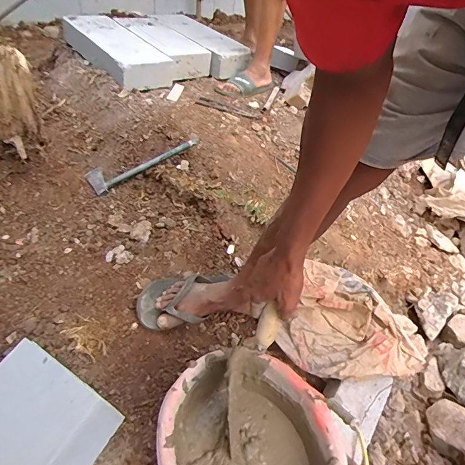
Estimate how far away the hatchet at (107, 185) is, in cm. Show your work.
Endpoints: (94, 191), (195, 138)
True size ≈ 33.0 cm
Size in the image = √((195 - 94)² + (191 - 138)²) = 114 px
Focal length ≈ 370 px
Distance from the camera = focal length · true size / size in the image = 370 · 33.0 / 114 = 107.1 cm
